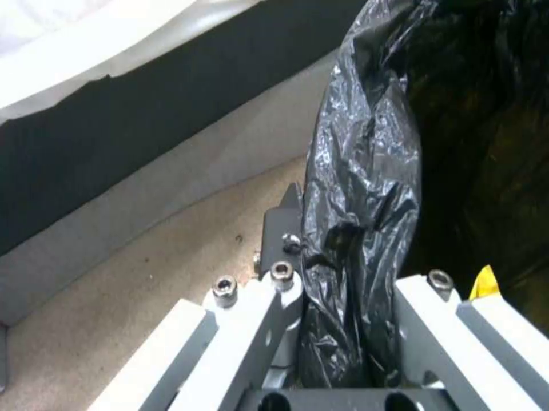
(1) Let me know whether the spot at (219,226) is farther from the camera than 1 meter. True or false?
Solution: false
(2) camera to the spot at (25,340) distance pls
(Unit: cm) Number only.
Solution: 51
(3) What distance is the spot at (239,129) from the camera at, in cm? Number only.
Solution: 59
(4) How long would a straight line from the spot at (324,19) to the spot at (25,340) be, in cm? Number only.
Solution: 74
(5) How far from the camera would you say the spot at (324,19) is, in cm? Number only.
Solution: 56
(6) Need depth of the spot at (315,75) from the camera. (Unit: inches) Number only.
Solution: 24
